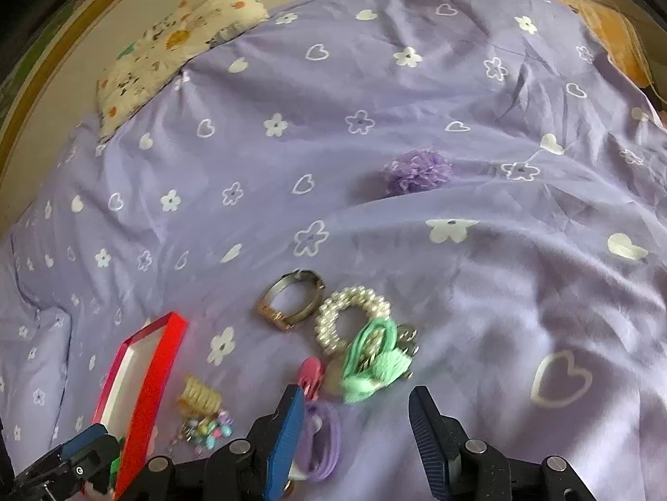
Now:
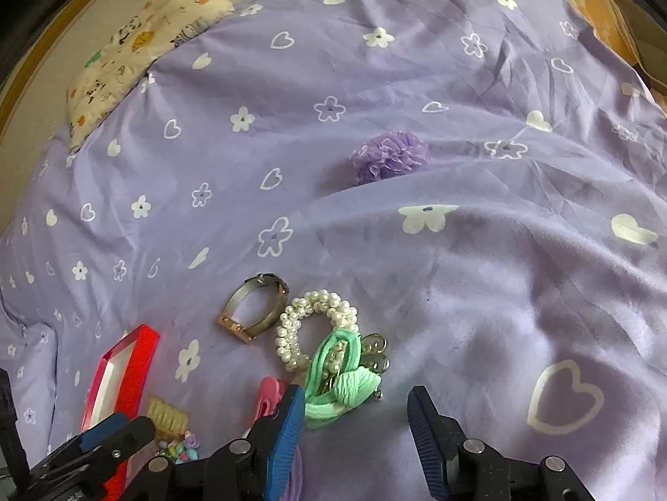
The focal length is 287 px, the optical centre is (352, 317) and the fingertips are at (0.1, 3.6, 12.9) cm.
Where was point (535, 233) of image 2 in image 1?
[541, 247]
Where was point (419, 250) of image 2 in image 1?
[443, 257]
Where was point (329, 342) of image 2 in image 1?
[368, 329]
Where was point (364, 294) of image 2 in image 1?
[396, 292]
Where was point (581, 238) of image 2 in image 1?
[579, 253]
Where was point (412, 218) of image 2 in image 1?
[437, 230]
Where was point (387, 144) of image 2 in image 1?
[416, 162]
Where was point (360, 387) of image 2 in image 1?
[394, 367]
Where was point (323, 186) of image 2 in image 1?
[355, 195]
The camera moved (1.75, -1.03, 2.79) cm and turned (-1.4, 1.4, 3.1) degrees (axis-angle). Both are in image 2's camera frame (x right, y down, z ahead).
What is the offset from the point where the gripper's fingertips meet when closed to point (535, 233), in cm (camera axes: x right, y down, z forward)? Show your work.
Match in image 1: (541, 247)
Lens distortion: too large to triangulate
Estimated depth ≈ 13.0 cm
Right of the camera ≈ 10.1 cm
Down from the camera ≈ -4.6 cm
Offset = (right, down, depth) - fingertips = (10.1, -4.6, 13.0) - (0.1, 3.6, 12.9) = (10.0, -8.2, 0.1) cm
Is that point where the fingertips would close? no
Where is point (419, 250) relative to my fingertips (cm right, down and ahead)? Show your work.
Match in image 1: (443, 257)
Lens distortion: too large to triangulate
Estimated depth ≈ 16.8 cm
Right of the camera ≈ 4.1 cm
Down from the camera ≈ -4.0 cm
Offset = (right, down, depth) - fingertips = (4.1, -4.0, 16.8) - (0.1, 3.6, 12.9) = (4.0, -7.6, 3.9) cm
Is that point where the fingertips would close? no
